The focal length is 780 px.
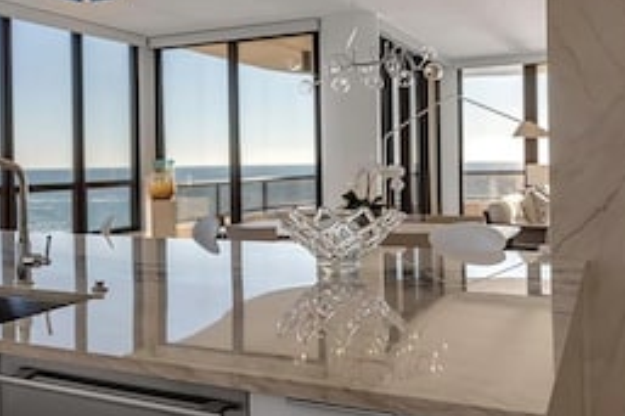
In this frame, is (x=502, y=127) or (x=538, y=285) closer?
(x=538, y=285)

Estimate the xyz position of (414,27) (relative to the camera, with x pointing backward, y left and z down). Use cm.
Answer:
(-850, -106, -195)

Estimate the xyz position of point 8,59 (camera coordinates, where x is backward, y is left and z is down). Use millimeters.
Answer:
(-6642, 2741, -1335)

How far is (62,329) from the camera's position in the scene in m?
1.53

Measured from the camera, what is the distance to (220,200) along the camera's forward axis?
8433 millimetres

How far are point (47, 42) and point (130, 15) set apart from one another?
85 cm

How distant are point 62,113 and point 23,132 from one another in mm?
590

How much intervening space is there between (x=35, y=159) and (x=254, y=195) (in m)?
2.37

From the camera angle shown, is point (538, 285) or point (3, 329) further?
point (538, 285)

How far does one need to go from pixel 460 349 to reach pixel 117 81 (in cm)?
740

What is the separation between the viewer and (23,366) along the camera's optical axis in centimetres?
145

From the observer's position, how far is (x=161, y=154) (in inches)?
335

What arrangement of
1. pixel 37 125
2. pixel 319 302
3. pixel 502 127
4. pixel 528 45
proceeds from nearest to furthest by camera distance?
pixel 319 302 → pixel 37 125 → pixel 528 45 → pixel 502 127

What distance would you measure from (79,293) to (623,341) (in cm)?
184

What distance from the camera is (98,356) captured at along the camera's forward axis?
1.34 m

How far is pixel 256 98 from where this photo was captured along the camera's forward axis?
8.27 m

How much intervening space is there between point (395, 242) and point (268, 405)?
3775mm

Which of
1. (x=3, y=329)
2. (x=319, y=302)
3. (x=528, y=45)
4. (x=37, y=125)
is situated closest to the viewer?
(x=3, y=329)

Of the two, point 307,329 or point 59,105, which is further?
point 59,105

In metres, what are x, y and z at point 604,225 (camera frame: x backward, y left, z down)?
(-2.78, -0.97, 0.05)

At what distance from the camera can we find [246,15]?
745cm

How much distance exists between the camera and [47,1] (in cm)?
660

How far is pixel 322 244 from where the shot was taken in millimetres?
2075
